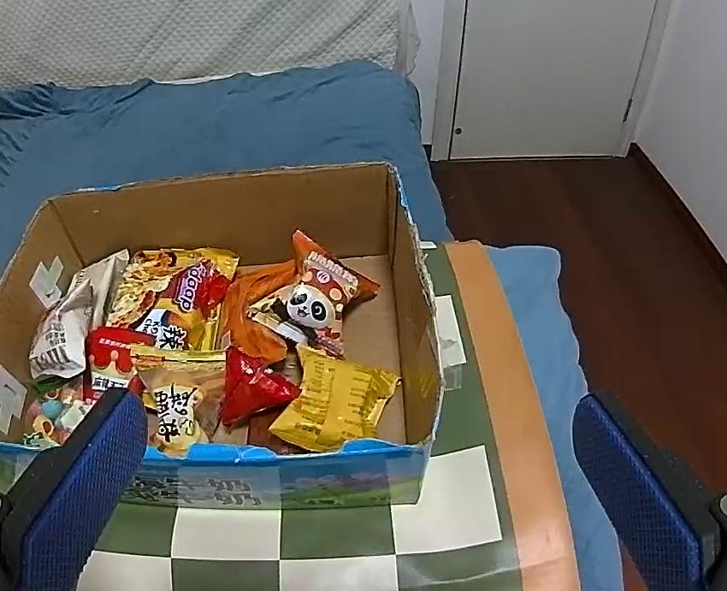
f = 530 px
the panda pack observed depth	39.0 centimeters.
